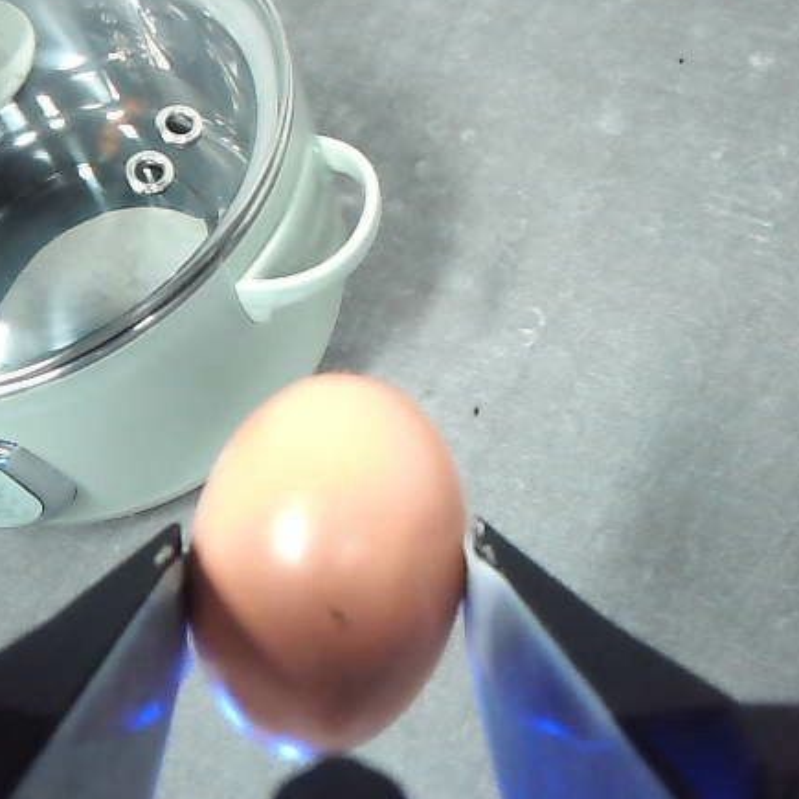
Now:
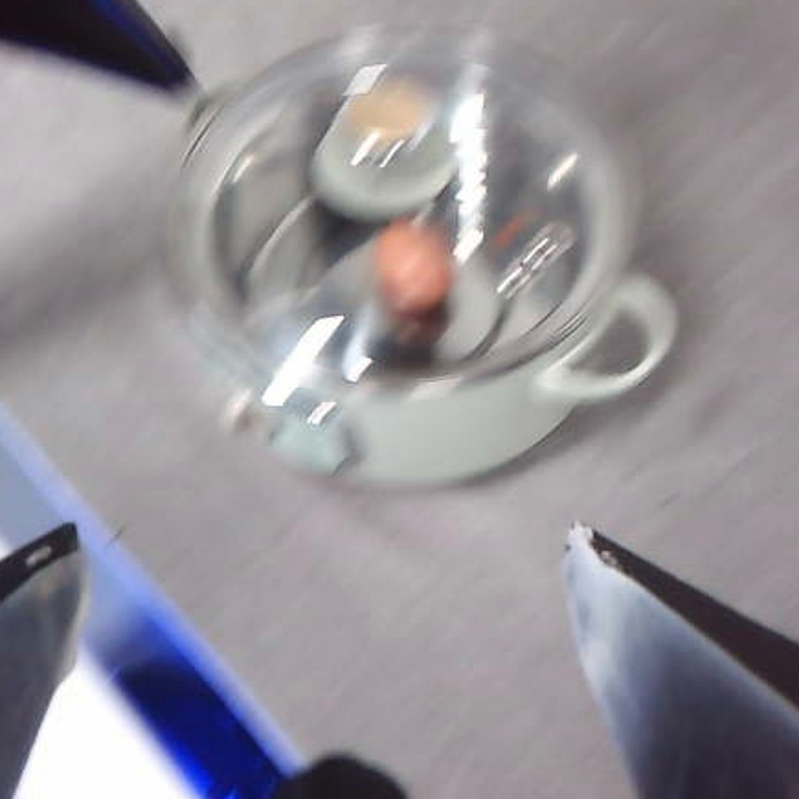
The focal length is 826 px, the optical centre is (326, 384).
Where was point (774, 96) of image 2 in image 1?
out of view
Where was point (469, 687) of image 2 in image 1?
hidden
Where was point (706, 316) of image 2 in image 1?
[456, 183]
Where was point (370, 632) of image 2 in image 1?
hidden
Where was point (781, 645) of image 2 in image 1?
on the gripper
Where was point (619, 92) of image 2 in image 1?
out of view
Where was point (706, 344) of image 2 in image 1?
[465, 214]
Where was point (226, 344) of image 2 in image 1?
out of view
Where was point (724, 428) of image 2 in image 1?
[514, 301]
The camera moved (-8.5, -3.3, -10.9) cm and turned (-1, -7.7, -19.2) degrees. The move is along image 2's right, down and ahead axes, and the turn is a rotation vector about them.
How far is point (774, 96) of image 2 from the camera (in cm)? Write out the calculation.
Match in image 1: out of view, so can't triangulate
Depth by eye ≈ 61.5 cm
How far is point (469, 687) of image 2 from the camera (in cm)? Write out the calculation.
Match in image 1: hidden, so can't triangulate
Depth by eye ≈ 44.6 cm
